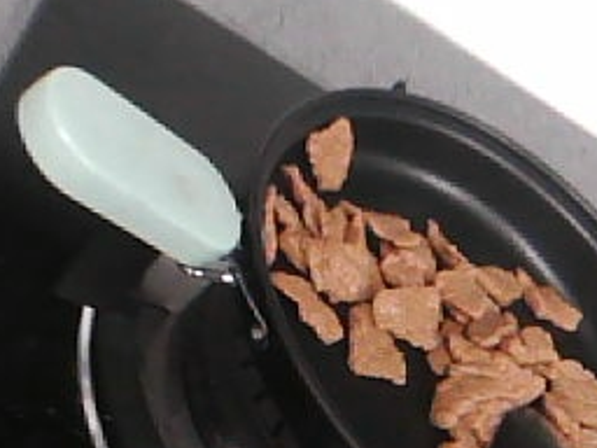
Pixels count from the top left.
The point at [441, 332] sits 347 millimetres from the camera.
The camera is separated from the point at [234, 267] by 294 millimetres.
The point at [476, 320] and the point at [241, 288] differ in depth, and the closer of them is the point at [241, 288].
